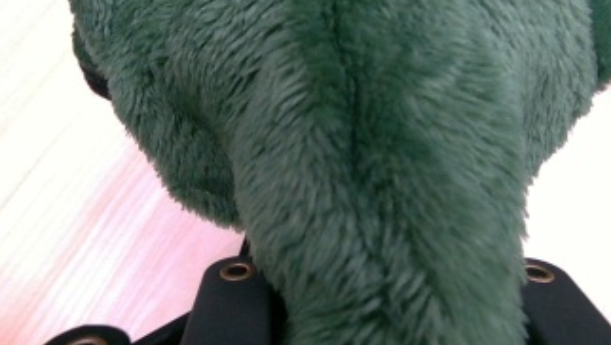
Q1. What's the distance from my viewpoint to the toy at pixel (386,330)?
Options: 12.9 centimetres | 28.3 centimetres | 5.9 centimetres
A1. 5.9 centimetres

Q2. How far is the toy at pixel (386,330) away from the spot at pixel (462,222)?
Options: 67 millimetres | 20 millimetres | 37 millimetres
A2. 20 millimetres

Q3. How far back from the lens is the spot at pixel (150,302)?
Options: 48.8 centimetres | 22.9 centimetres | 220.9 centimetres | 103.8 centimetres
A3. 22.9 centimetres

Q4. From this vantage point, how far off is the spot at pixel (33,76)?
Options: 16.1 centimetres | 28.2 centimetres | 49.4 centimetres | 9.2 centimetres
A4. 28.2 centimetres

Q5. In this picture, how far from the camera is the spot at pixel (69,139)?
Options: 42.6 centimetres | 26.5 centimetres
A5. 26.5 centimetres

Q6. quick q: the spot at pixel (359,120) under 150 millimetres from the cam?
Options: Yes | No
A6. Yes

